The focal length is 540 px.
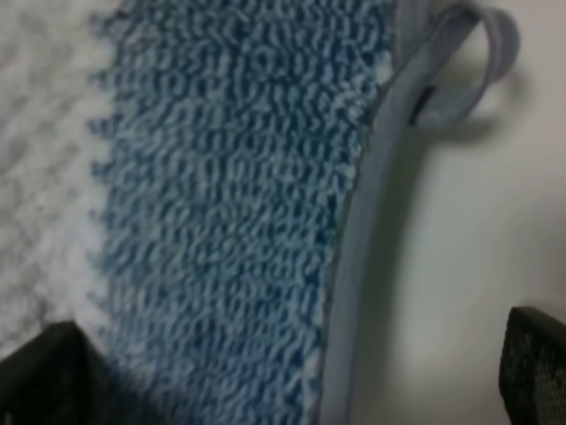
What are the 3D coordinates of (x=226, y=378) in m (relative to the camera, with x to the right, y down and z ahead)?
(-0.011, 0.032, 0.103)

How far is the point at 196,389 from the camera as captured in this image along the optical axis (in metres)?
0.10

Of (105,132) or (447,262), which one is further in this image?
(447,262)

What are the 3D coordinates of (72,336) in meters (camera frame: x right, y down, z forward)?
(-0.042, 0.024, 0.107)

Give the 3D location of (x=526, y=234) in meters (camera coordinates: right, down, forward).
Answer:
(0.057, 0.005, 0.128)

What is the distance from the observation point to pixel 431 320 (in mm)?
134

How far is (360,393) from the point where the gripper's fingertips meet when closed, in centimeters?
3.1

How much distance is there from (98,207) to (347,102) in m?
0.05

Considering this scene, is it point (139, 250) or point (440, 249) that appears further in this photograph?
point (440, 249)

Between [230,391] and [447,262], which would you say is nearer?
[230,391]

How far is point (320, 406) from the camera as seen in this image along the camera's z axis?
0.10 m

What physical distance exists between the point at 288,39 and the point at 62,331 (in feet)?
0.23

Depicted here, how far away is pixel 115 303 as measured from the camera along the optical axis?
3.89 inches

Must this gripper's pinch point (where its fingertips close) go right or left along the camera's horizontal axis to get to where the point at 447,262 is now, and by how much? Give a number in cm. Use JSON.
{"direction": "right", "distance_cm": 3.6}

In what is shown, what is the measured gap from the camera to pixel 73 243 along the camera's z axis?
96 millimetres

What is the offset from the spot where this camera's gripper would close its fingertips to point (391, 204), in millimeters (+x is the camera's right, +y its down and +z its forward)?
(22, -32, 5)

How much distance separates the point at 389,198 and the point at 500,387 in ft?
0.18

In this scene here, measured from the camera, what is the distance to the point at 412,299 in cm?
13.3

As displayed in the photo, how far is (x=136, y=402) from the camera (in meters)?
0.10

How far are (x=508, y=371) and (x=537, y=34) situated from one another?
0.08 m

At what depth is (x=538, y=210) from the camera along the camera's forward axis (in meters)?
0.13

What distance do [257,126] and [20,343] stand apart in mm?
60

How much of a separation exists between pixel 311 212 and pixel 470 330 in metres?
0.06

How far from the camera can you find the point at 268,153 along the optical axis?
0.09 meters
